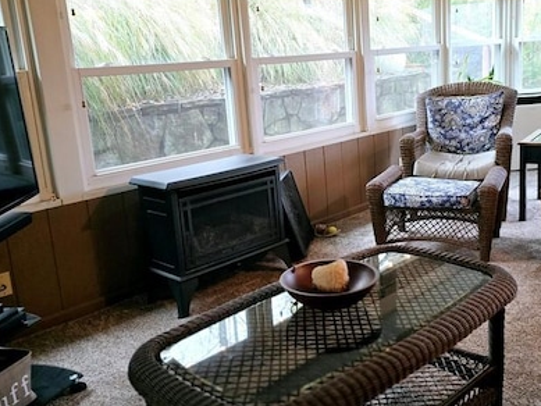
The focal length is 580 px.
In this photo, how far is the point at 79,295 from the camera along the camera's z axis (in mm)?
3073

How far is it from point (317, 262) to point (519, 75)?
15.4ft

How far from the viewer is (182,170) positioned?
312 cm

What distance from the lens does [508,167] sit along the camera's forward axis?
3.61 m

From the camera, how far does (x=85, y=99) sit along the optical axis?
3050 millimetres

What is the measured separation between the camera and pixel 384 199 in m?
3.48

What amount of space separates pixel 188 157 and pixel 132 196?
45 cm

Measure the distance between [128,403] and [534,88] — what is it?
4.97 metres

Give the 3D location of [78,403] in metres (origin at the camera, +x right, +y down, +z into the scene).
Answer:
(-0.72, 0.76, 2.31)

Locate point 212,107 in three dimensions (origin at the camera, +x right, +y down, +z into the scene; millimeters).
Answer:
(-352, -584, 3608)

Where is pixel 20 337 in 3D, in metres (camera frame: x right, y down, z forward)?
(-1.16, 0.63, 2.87)

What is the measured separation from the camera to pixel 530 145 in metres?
3.69

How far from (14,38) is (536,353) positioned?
8.75 feet

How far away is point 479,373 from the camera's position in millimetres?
1865

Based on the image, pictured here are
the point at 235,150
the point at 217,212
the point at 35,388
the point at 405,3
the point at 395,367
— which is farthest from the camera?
the point at 405,3

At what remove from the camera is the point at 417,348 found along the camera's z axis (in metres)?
1.48

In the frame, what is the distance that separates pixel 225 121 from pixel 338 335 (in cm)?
233

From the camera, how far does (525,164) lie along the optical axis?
376 cm

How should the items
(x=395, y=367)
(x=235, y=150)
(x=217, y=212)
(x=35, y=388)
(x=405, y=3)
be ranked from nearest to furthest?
(x=395, y=367), (x=35, y=388), (x=217, y=212), (x=235, y=150), (x=405, y=3)

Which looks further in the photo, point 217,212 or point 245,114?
point 245,114

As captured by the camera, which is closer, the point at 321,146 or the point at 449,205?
the point at 449,205

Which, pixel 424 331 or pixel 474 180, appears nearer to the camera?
pixel 424 331

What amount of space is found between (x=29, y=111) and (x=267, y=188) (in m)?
1.24
